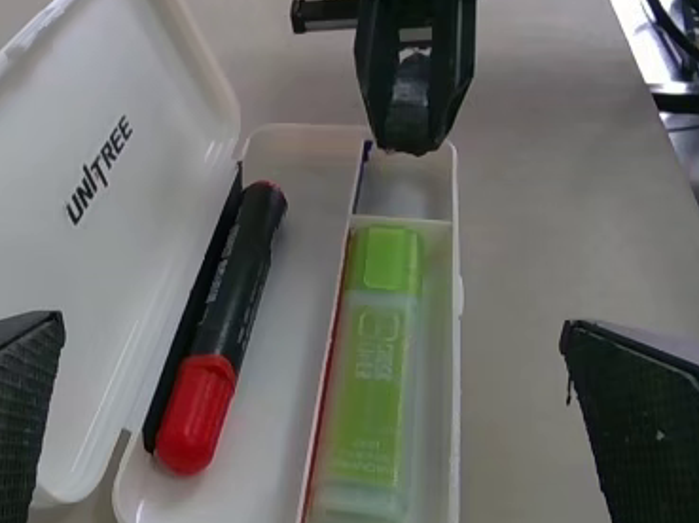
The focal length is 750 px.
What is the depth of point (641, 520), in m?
0.080
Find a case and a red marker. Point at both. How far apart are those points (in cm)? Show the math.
Case: pixel (65, 186), depth ≈ 21.6 cm
Red marker: pixel (203, 385), depth ≈ 22.5 cm
Gap in the image plane ≈ 7.0 cm
Depth gap = 22.5 - 21.6 = 0.9 cm
Straight-line distance = √(gap in the image plane² + depth gap²) = √(7.0² + 0.9²) = 7.1 cm
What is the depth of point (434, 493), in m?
0.205
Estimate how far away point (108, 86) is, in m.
0.244
